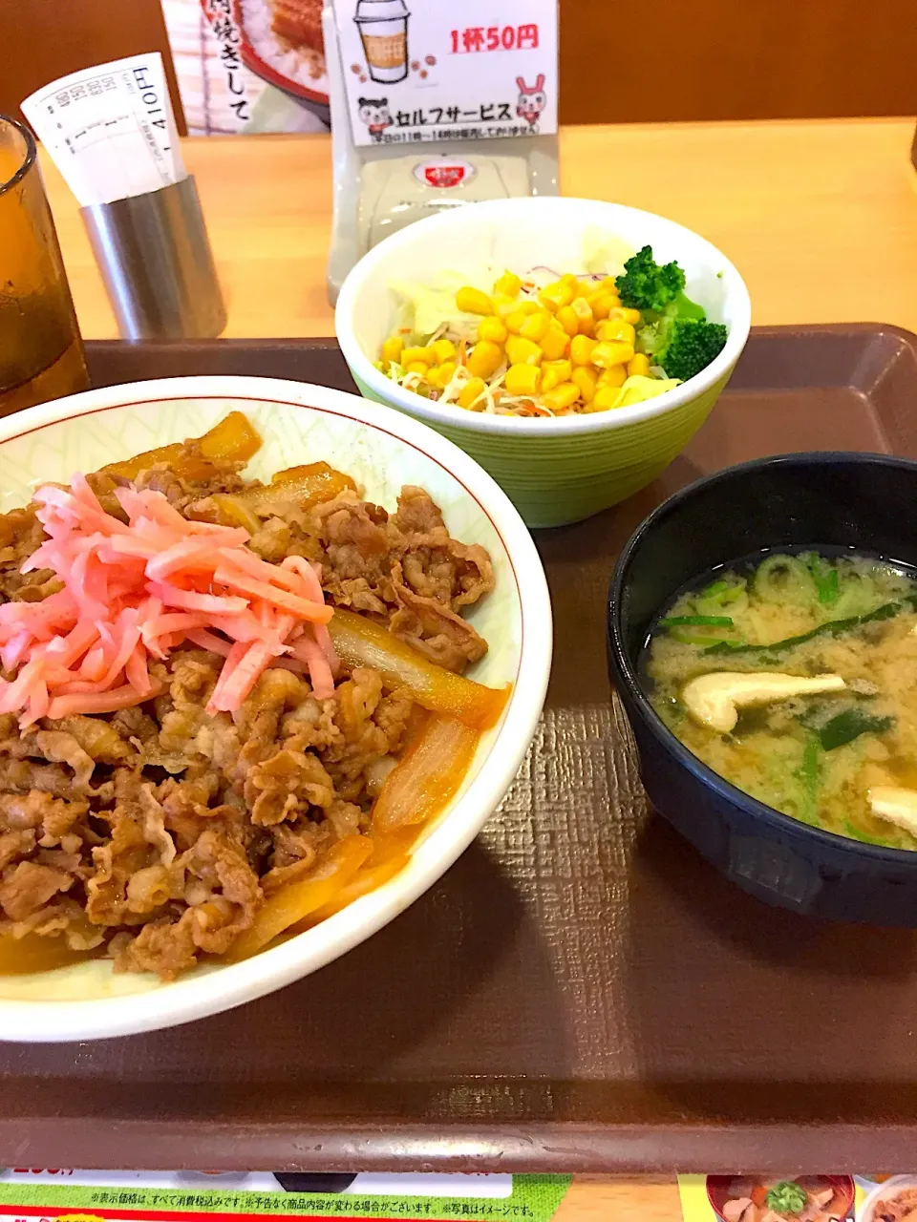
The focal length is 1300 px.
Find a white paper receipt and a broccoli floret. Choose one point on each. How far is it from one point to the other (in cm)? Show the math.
White paper receipt: at (110, 129), depth ≈ 45.5 cm
Broccoli floret: at (669, 317), depth ≈ 43.3 cm
Difference across the image ≈ 20.5 cm
Depth difference = 45.5 - 43.3 = 2.2 cm
Straight-line distance = √(difference across the image² + depth difference²) = √(20.5² + 2.2²) = 20.6 cm
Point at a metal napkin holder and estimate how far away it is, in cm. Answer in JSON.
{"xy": [158, 264], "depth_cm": 48.8}
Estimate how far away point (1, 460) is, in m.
0.37
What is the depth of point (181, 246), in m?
0.49
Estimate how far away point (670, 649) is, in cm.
35.5
